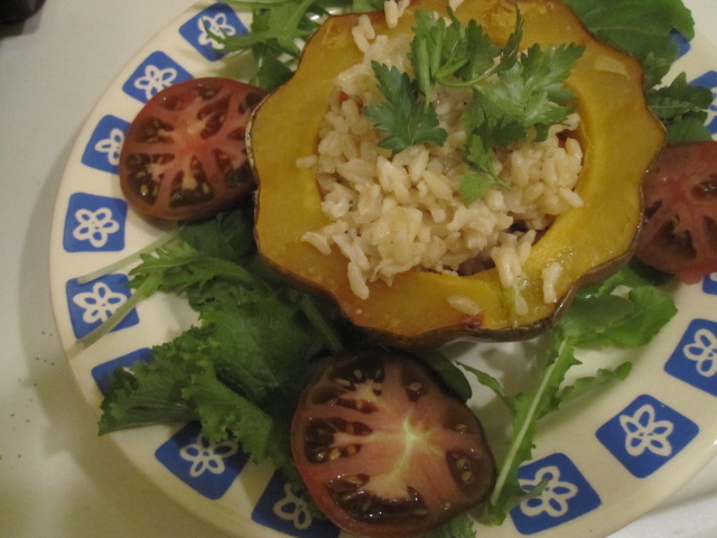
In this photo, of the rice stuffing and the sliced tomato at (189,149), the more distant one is the sliced tomato.
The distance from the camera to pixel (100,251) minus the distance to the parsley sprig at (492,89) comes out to 0.05 meters.
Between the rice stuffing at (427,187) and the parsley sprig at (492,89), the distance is 0.03 meters.
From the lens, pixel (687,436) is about 0.27 meters away.
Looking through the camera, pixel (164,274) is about 0.31 meters away.
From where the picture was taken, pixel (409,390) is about 0.28 meters away.
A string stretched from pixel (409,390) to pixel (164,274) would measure 0.09 meters.
